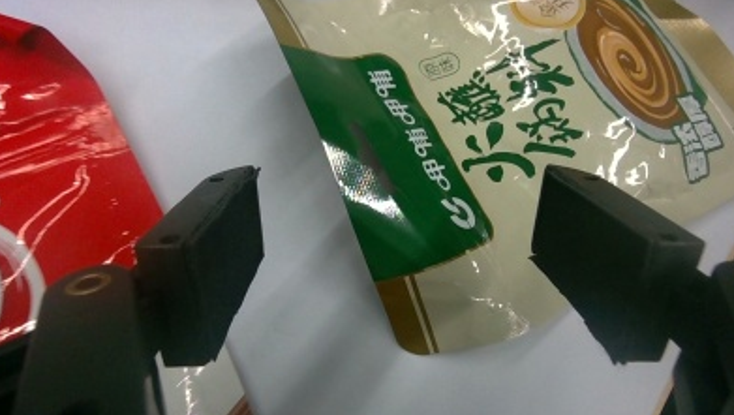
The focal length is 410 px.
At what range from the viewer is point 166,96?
0.141 meters

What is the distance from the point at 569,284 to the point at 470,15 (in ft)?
0.402

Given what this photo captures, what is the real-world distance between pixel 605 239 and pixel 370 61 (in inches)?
3.83

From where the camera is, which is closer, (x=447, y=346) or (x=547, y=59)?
(x=447, y=346)

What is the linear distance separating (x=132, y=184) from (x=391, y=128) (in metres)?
0.083

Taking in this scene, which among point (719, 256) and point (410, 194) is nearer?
point (410, 194)

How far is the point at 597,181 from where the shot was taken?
92 mm

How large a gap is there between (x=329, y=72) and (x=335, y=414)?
102 mm

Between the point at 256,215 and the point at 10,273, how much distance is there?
2.96 inches

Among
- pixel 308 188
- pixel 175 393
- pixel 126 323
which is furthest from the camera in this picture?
pixel 308 188

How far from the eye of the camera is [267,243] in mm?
130

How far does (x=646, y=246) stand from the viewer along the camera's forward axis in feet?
0.232

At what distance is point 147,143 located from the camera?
0.442ft

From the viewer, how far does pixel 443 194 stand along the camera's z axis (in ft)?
0.414

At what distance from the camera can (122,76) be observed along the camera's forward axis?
0.141 m

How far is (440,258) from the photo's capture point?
0.387ft

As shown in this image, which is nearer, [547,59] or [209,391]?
[209,391]

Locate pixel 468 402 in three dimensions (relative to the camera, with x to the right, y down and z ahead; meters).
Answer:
(0.031, 0.060, 0.124)

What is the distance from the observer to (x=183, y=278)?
72 millimetres

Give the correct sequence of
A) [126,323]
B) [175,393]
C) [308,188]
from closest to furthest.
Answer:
[126,323]
[175,393]
[308,188]

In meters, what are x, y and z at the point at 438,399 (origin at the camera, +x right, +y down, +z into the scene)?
(0.022, 0.059, 0.123)

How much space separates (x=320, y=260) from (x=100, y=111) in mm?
83

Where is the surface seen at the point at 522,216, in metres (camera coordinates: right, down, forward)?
(0.057, 0.003, 0.147)
